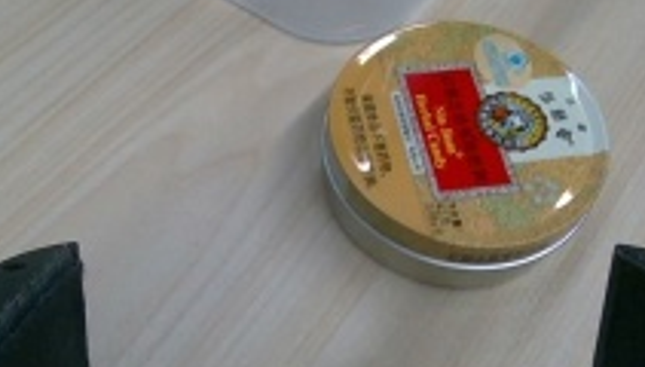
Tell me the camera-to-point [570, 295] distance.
17.1 centimeters
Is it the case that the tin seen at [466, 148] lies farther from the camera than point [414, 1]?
No
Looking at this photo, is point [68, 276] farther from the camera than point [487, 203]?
No
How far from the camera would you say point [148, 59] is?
20.4 centimeters
